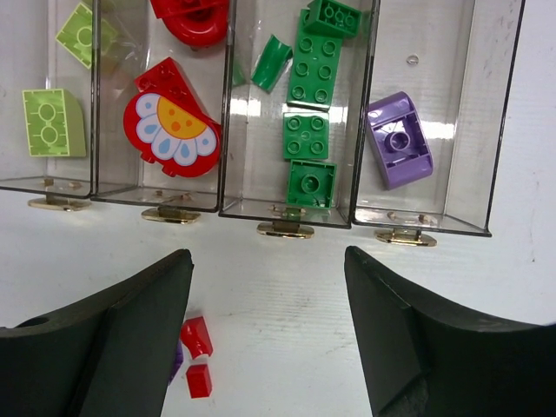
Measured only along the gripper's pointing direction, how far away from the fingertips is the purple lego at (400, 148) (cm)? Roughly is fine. 10 cm
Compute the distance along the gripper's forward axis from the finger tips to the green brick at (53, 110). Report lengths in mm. 132 mm
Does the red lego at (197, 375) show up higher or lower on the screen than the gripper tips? lower
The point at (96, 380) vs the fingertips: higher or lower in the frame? lower
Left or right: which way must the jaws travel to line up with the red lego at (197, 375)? left
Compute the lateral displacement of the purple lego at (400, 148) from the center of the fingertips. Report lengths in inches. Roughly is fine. right: 3 in
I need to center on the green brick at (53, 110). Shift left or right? left
